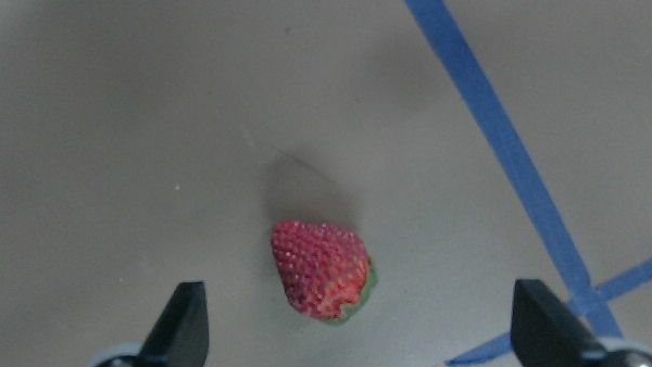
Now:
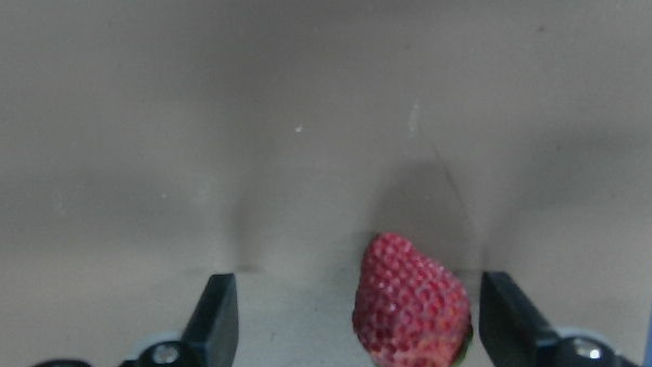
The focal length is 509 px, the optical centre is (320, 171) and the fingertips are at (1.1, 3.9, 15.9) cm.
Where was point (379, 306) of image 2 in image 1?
[289, 281]
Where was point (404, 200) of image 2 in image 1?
[280, 193]
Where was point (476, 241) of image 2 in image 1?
[350, 193]
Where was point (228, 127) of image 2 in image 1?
[130, 210]
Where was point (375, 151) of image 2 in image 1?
[237, 171]
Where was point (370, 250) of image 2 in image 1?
[272, 242]
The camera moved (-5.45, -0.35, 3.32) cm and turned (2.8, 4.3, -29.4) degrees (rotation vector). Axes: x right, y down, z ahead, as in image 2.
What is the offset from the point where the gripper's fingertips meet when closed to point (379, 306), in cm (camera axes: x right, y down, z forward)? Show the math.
Match in image 1: (289, 281)
Lens distortion: small
With the camera's turn undone = (289, 281) rotated by (-2.8, -4.3, 29.4) degrees = (194, 268)
Disparity in x = 194 − 379 = -185 px
Pixels from centre = 194 − 320 = -126 px
Depth = (focal length × move right − pixels from centre × move ahead) / disparity = (509 × (-5.45) − (-126) × 3.32) / (-185) = (-2774.05 − (-418.32)) / (-185) = -2355.73 / (-185) = 12.7 cm
Right of the camera = (x − centre x) × depth / focal length = (379 − 320) × 12.7 / 509 = 1.5 cm
Down from the camera = (y − centre y) × depth / focal length = (306 − 171) × 12.7 / 509 = 3.4 cm
From the fingertips = (right, down, depth) − fingertips = (1.5, 3.4, 12.7) − (1.1, 3.9, 15.9) = (0.4, -0.5, -3.2) cm
Between the fingers? maybe
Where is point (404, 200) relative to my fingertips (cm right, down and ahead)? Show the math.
Match in image 1: (280, 193)
Lens distortion: small
With the camera's turn undone = (280, 193) rotated by (-2.8, -4.3, 29.4) degrees = (231, 185)
Disparity in x = 231 − 404 = -173 px
Pixels from centre = 231 − 320 = -89 px
Depth = (focal length × move right − pixels from centre × move ahead) / disparity = (509 × (-5.45) − (-89) × 3.32) / (-173) = (-2774.05 − (-295.48)) / (-173) = -2478.57 / (-173) = 14.3 cm
Right of the camera = (x − centre x) × depth / focal length = (404 − 320) × 14.3 / 509 = 2.4 cm
Down from the camera = (y − centre y) × depth / focal length = (200 − 171) × 14.3 / 509 = 0.8 cm
From the fingertips = (right, down, depth) − fingertips = (2.4, 0.8, 14.3) − (1.1, 3.9, 15.9) = (1.3, -3.1, -1.6) cm
Between the fingers? no
